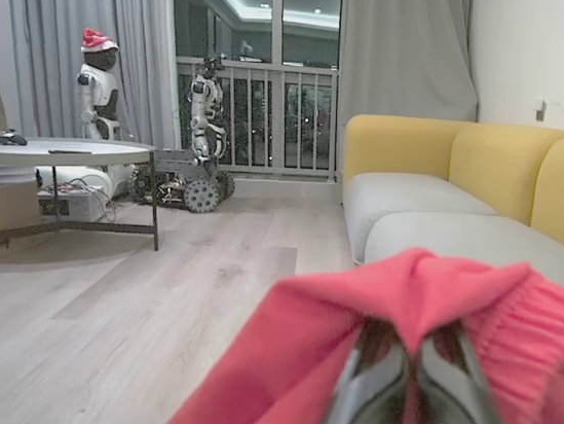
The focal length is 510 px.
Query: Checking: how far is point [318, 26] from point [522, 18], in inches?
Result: About 65.8 inches apart.
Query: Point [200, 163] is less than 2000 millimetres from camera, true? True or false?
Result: false
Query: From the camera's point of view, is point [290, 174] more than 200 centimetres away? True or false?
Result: true
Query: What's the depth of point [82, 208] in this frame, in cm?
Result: Depth: 301.1 centimetres.
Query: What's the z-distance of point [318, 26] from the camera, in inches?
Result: Approximately 155.5 inches.
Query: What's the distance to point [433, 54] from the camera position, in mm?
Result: Roughly 3548 millimetres from the viewpoint.
